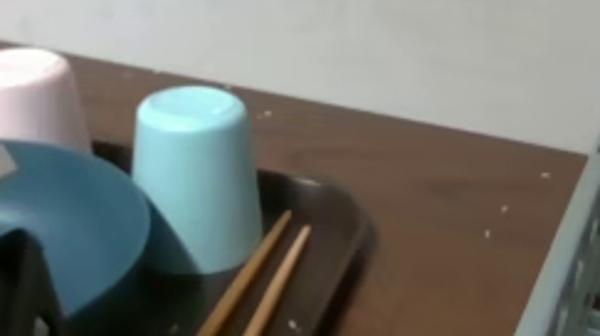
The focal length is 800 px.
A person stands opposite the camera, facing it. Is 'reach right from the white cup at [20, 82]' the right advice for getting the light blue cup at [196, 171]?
No.
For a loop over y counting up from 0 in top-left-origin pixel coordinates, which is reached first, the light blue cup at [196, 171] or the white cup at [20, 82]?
The white cup.
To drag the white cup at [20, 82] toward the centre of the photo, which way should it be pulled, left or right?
Right.
